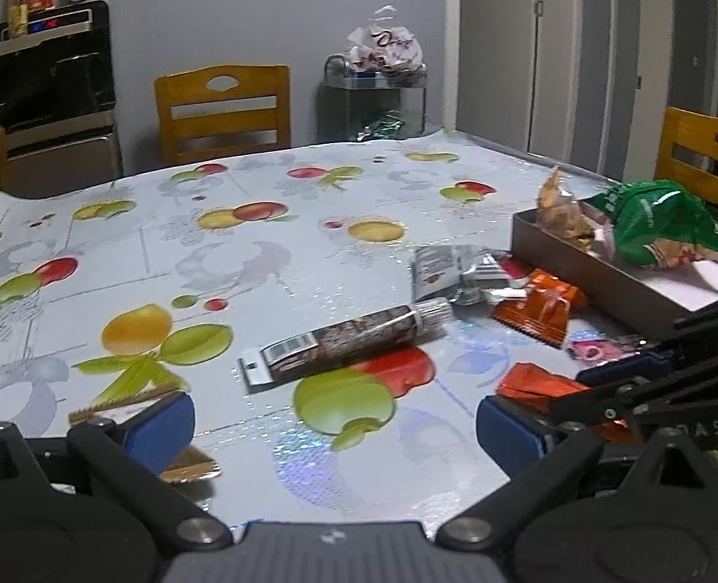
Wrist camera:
Question: What depth does the camera see point (21, 446) at in cm?
Answer: 6.9 centimeters

Question: Range to point (42, 34) in cm?
Answer: 91.4 centimeters

Question: Nearer to camera: point (617, 344), or point (408, 170)?
Answer: point (617, 344)

Question: How far is point (408, 170) located from point (21, 446) in cm?
Answer: 62.8 centimeters

Question: What is the distance between the camera and point (639, 19) in cm?
Answer: 244.6 centimeters

Question: Guess how far point (10, 554) is from the lens. (in cm)
Answer: 4.0 centimeters

